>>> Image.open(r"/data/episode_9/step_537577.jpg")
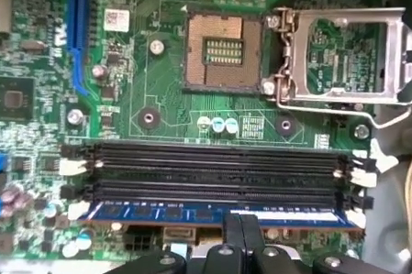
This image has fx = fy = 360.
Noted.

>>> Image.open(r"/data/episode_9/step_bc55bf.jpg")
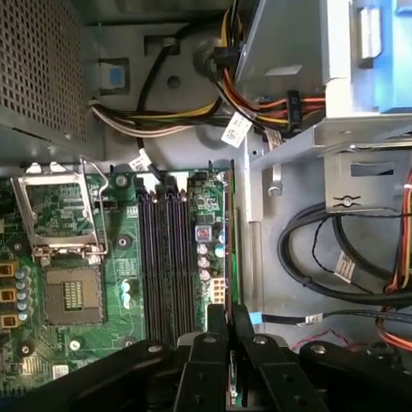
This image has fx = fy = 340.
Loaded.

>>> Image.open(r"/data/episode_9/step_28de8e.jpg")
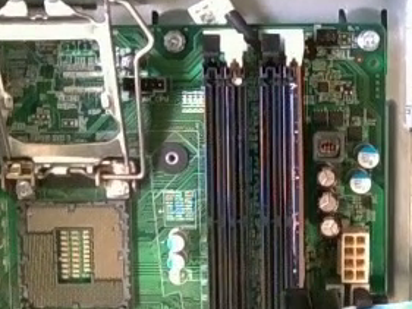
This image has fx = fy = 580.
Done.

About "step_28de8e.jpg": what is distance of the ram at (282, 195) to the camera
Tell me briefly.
Around 21.2 cm.
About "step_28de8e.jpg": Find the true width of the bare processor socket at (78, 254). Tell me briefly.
Roughly 4.0 cm.
